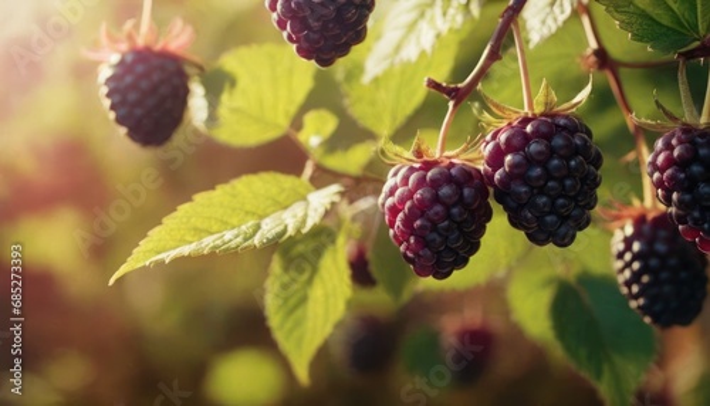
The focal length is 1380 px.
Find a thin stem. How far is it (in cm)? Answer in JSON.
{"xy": [523, 68], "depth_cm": 23.8}
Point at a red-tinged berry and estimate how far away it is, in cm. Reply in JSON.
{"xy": [145, 80], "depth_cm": 31.1}
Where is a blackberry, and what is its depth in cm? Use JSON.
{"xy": [544, 175], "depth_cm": 22.7}
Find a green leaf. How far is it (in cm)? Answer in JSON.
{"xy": [235, 220], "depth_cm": 26.3}
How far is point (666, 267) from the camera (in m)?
0.275
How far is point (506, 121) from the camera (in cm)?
23.8
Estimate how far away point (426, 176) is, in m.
0.235
